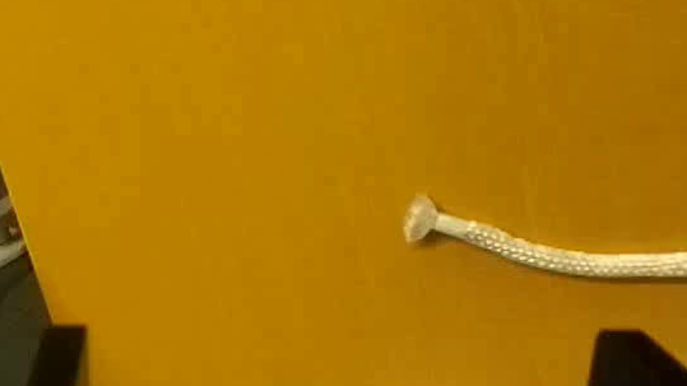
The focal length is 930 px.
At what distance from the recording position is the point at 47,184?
62.1 cm

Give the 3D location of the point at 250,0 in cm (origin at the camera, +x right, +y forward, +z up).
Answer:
(-5.6, 56.1, 11.4)

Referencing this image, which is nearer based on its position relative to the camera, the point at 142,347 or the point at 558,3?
the point at 558,3

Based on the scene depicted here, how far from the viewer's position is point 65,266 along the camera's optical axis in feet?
2.13

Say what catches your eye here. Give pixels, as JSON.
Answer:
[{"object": "thick rope", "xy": [618, 266]}]

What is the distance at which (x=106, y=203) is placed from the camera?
62.4 cm

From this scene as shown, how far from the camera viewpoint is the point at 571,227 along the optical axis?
60.9cm

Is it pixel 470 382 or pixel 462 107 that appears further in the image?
pixel 470 382

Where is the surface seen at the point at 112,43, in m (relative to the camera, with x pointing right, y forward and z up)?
(-0.145, 0.577, 0.094)

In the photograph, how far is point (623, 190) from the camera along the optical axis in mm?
596

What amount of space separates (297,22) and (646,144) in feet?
0.70

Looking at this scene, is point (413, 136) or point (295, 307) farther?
point (295, 307)

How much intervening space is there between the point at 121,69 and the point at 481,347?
0.30 m

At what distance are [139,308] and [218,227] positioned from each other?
93mm

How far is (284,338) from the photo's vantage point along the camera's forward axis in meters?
0.66

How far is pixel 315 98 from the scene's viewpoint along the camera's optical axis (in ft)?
1.92

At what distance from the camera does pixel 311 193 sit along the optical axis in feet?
2.00

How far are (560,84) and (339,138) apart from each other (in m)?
0.13
